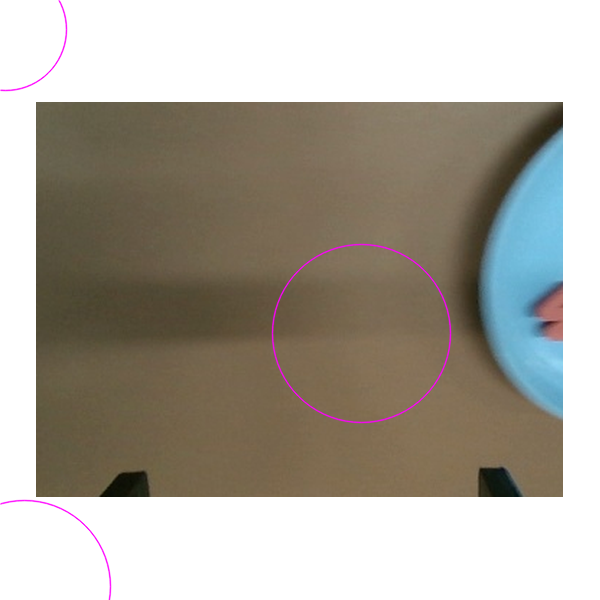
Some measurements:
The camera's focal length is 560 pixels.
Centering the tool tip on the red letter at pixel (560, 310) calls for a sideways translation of 12.5 centimetres to the right.
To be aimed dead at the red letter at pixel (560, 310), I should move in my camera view up.
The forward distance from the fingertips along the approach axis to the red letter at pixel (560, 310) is 14.0 centimetres.
